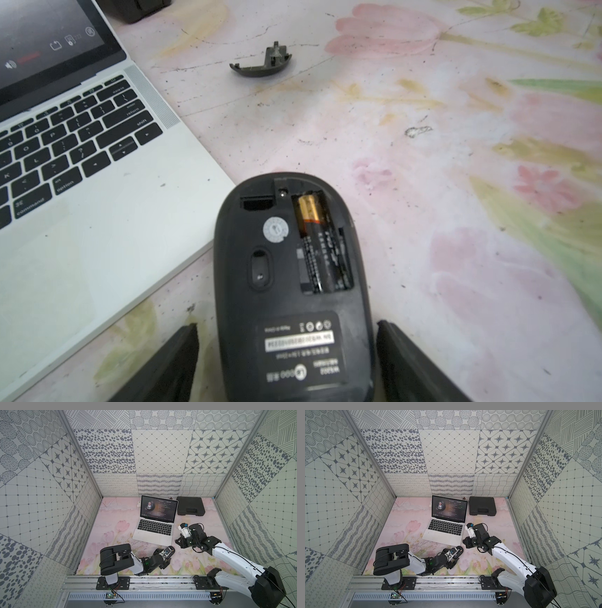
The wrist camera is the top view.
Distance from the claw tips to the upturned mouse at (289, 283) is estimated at 2 cm.
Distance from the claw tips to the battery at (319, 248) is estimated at 4 cm.
